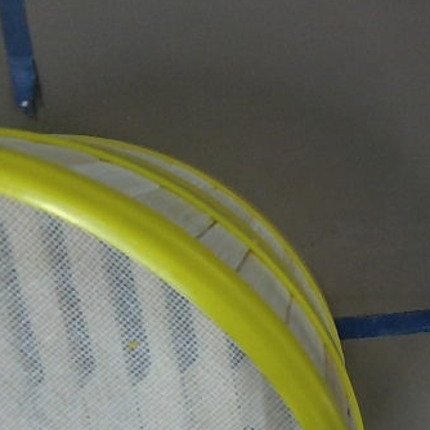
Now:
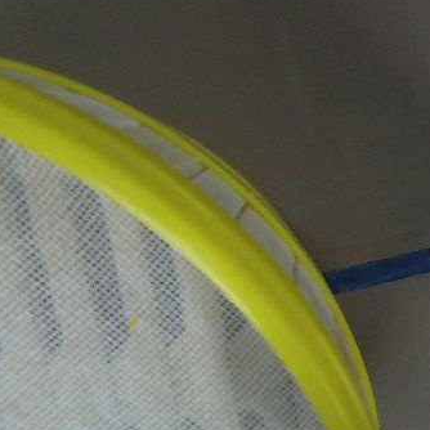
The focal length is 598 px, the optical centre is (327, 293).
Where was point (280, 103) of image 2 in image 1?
[349, 156]
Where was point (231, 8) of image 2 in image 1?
[318, 67]
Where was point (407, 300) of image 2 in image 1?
out of view
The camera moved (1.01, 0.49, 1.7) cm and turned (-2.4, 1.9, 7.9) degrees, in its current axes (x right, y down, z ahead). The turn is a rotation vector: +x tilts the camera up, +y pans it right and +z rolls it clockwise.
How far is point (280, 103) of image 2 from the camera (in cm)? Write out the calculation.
In image 1: (349, 156)
Lens distortion: small
Without the rotation = (349, 156) rotated by (2.4, -1.9, -7.9) degrees = (308, 129)
Parallax in x = 308 - 280 = 28 px
Pixels from centre = 308 - 327 = -19 px
Depth = (focal length * move right - pixels from centre * move ahead) / parallax = (598 * 1.01 - (-19) * 1.7) / 28 = (603.98 - (-32.3)) / 28 = 636.28 / 28 = 22.7 cm
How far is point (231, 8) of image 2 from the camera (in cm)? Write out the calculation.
In image 1: (318, 67)
Lens distortion: small
Without the rotation = (318, 67) rotated by (2.4, -1.9, -7.9) degrees = (265, 42)
Parallax in x = 265 - 231 = 34 px
Pixels from centre = 265 - 327 = -62 px
Depth = (focal length * move right - pixels from centre * move ahead) / parallax = (598 * 1.01 - (-62) * 1.7) / 34 = (603.98 - (-105.4)) / 34 = 709.38 / 34 = 20.9 cm
